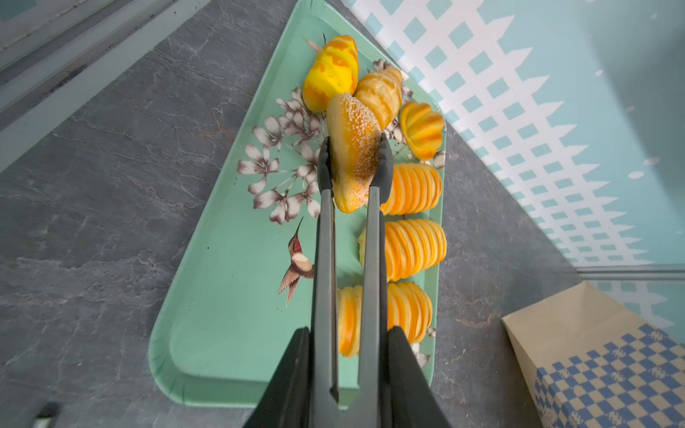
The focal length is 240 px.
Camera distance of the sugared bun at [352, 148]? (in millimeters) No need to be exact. 152 mm, roughly.
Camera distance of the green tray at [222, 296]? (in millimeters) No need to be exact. 211 mm, roughly.
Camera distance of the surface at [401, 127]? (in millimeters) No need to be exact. 390 mm, roughly.
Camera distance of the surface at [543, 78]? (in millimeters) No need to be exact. 416 mm, roughly.
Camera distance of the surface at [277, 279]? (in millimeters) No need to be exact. 239 mm, roughly.
